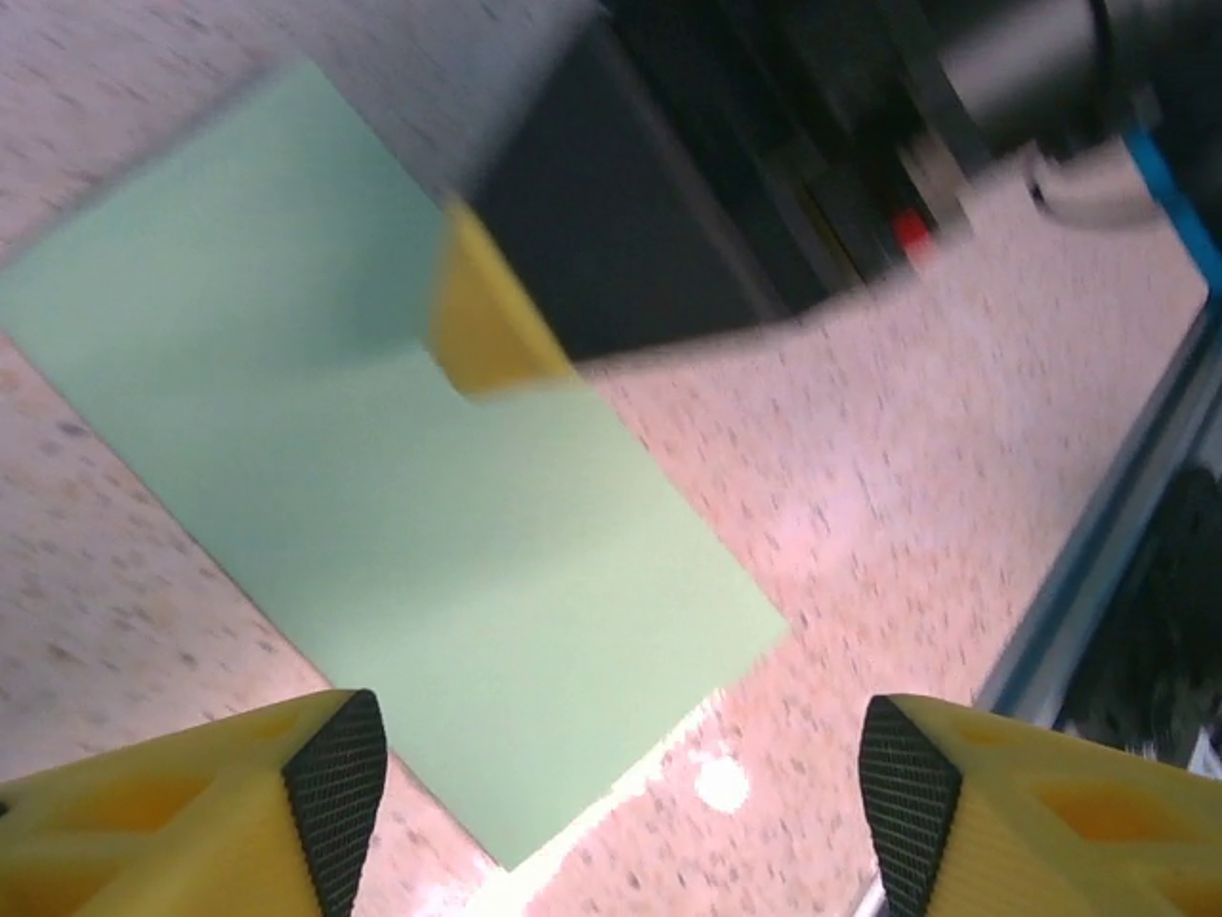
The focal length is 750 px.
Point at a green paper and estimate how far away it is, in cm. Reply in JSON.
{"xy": [493, 564], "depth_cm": 21.6}
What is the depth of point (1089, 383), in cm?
39.7
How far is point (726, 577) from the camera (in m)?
0.254
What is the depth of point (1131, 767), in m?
0.070
